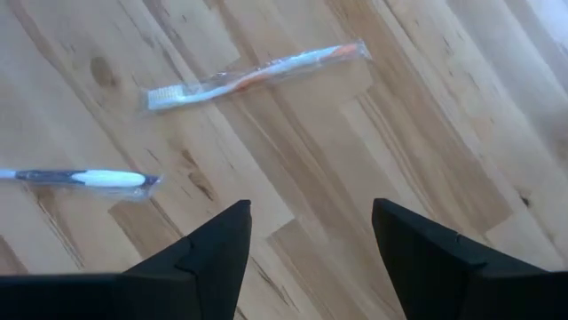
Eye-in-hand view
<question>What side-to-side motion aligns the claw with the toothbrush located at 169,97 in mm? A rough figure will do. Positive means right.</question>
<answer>-116</answer>
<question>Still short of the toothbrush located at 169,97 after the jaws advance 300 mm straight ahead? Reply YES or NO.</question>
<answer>NO</answer>
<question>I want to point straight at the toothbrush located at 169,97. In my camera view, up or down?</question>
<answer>up</answer>
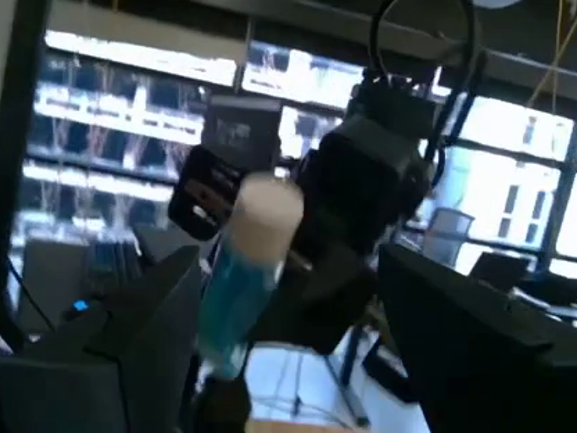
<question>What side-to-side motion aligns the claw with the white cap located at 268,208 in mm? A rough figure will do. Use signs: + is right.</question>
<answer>-6</answer>
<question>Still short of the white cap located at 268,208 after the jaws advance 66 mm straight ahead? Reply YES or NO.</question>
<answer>NO</answer>
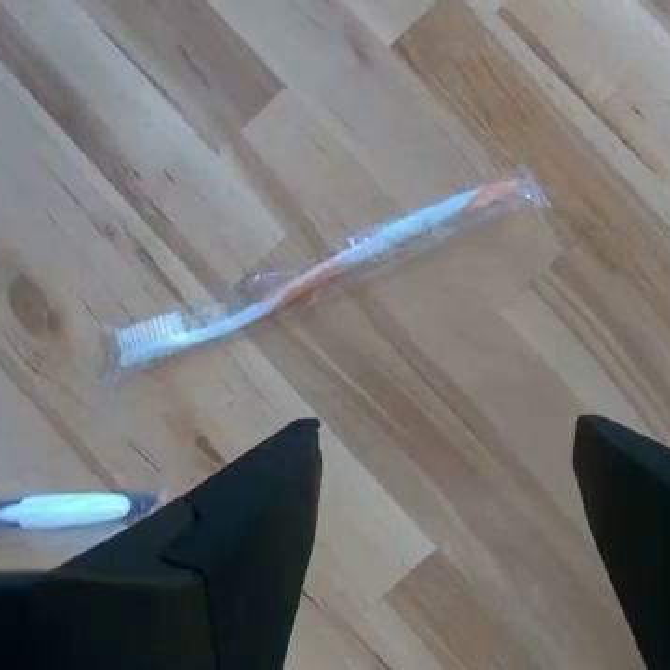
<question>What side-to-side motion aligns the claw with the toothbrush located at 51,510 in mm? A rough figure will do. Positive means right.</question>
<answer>-167</answer>
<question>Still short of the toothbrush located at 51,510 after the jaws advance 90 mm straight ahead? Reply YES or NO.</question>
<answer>YES</answer>
